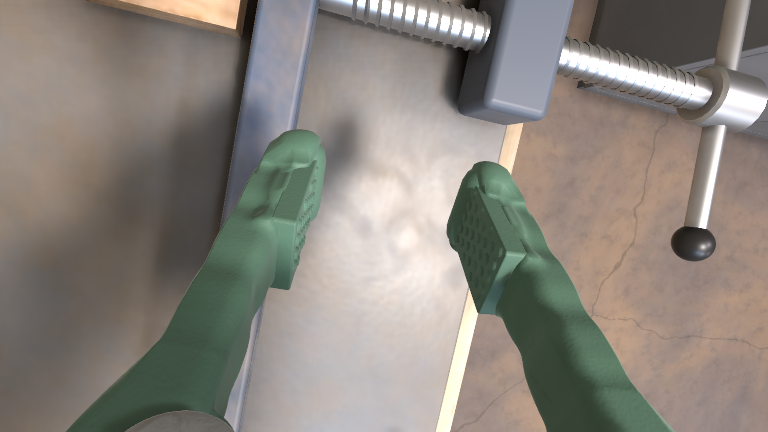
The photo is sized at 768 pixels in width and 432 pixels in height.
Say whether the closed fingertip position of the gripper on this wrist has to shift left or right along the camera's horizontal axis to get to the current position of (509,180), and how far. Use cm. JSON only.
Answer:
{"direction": "right", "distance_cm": 3.4}

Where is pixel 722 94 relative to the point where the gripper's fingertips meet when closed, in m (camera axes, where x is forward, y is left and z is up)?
(0.103, -0.183, 0.058)

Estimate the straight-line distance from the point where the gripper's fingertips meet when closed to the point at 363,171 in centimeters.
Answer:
11.5

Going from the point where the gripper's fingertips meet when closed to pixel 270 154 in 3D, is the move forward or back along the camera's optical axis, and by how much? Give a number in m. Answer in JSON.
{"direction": "back", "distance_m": 0.020}

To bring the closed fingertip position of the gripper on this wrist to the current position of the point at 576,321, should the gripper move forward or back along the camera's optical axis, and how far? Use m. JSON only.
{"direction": "back", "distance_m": 0.045}

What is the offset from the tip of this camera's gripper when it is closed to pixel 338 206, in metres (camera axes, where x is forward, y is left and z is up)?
(0.114, 0.028, -0.002)

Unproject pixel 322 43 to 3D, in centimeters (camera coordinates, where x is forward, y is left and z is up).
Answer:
(23.5, 3.3, 9.3)

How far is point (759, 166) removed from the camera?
4.516ft

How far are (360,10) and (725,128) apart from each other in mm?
216

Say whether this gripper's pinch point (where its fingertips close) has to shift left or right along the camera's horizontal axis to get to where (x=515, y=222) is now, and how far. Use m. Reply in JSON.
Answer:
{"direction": "right", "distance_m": 0.033}

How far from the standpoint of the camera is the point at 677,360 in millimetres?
1430

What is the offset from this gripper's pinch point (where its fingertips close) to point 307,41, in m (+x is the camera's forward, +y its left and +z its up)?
(0.062, 0.036, 0.071)

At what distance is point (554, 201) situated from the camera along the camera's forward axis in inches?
50.24

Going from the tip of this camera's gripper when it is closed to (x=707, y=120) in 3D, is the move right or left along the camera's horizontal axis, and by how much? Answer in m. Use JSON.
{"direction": "right", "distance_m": 0.181}

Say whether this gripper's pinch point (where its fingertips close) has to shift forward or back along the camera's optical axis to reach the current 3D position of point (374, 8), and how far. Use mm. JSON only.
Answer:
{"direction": "forward", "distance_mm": 74}

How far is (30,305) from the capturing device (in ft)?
0.754

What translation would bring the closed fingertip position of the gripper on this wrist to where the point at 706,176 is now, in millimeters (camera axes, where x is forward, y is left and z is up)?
(115, -183, 15)

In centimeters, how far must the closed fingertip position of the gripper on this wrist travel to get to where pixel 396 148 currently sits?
11.9
